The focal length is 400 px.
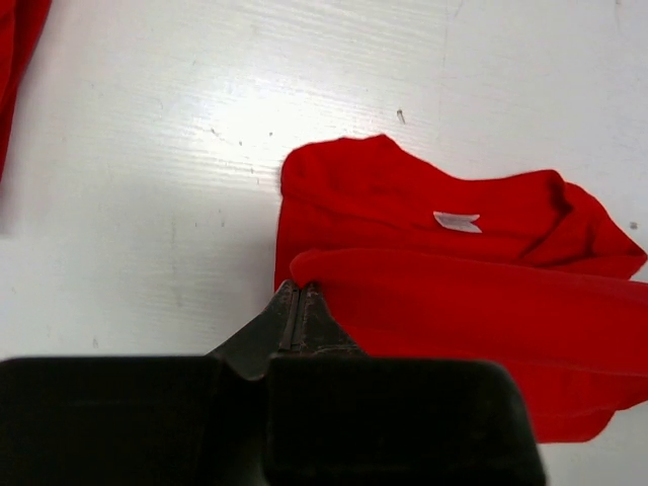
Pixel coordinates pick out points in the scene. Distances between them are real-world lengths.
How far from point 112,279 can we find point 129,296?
0.049 ft

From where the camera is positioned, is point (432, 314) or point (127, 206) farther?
point (127, 206)

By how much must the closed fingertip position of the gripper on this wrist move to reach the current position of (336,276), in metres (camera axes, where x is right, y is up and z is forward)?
(0.013, 0.005, 0.004)

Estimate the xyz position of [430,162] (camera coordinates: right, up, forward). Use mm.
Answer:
(80, 59, 278)

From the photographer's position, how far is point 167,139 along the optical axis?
0.836 ft

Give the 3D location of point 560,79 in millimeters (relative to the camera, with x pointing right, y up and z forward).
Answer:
(175, 120, 281)

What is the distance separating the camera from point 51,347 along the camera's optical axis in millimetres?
266

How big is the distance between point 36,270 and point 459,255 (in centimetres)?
29.1

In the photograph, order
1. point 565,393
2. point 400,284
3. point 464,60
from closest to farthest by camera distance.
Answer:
point 400,284
point 464,60
point 565,393

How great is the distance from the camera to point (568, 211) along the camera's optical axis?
0.970 ft

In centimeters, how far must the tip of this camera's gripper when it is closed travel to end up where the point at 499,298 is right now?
9.1

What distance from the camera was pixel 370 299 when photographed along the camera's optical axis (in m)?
0.16

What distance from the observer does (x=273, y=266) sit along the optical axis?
10.88 inches

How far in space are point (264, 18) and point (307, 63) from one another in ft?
0.12

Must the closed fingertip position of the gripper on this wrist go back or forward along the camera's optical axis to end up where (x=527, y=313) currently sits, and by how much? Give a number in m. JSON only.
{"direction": "forward", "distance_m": 0.028}

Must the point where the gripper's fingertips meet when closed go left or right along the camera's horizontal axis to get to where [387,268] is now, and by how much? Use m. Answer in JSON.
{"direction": "right", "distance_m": 0.034}

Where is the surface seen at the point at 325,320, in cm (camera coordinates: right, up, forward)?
(0.2, -1.9, 10.3)

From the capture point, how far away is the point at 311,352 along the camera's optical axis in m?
0.08

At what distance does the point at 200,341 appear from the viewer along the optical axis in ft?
0.91

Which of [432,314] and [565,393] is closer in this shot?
[432,314]

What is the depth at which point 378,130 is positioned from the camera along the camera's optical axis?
10.65 inches

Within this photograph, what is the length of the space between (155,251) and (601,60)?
0.34m

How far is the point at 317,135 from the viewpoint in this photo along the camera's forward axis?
26.6cm

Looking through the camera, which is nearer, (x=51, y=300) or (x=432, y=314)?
(x=432, y=314)

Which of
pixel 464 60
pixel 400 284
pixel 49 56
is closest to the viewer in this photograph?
pixel 400 284

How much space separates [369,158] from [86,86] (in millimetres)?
185

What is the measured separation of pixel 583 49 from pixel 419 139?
13.6 cm
